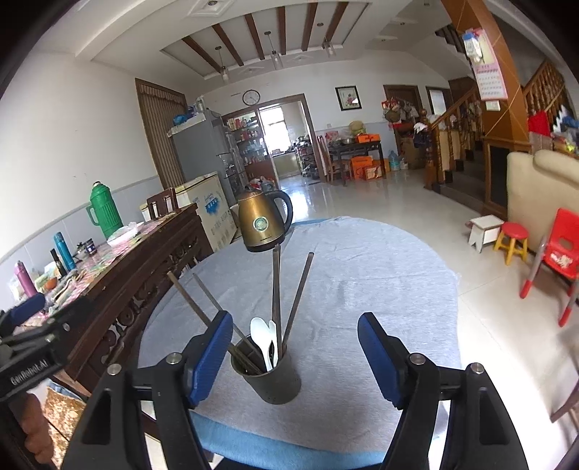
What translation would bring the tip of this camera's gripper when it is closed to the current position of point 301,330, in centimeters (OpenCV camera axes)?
(1.5, 11.0, 28.3)

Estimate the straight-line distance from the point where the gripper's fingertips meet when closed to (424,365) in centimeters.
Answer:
8.0

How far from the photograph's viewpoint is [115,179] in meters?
1.461

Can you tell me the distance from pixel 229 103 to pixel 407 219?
4.087m

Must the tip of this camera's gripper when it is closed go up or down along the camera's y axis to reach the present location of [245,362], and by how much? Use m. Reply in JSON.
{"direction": "down", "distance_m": 0.114}

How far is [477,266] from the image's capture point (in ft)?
3.801

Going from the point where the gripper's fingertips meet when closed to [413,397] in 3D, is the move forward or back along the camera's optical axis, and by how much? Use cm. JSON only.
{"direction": "back", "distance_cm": 7.5}

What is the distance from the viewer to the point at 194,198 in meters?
1.811

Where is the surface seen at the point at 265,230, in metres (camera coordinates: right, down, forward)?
(-0.093, -0.082, 0.752)

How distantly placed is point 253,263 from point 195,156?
8.793 feet

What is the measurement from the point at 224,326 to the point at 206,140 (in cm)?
314.2

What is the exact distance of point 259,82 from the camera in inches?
138.29

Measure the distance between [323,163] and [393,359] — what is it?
4.792 m

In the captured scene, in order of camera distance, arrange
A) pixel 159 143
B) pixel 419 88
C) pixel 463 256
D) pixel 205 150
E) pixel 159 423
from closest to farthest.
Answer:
pixel 159 423 → pixel 463 256 → pixel 159 143 → pixel 205 150 → pixel 419 88

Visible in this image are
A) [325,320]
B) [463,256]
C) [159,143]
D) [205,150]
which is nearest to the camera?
[325,320]

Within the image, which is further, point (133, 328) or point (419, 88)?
point (419, 88)

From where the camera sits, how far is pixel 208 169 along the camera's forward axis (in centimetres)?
275.6

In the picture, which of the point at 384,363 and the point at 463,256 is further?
the point at 463,256

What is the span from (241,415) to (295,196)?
12.604 ft

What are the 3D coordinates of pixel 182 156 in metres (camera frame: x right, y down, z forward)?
(-1.550, -1.388, 2.629)

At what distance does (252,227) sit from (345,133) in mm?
4281

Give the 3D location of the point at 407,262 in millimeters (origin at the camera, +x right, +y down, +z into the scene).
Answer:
(287, 20, 508)

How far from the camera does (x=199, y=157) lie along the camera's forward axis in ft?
8.744

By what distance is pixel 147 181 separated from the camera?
196.0 cm

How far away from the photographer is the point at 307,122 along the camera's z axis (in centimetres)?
404.5

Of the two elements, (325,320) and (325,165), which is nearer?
(325,320)

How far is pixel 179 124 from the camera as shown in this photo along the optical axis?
2.398 metres
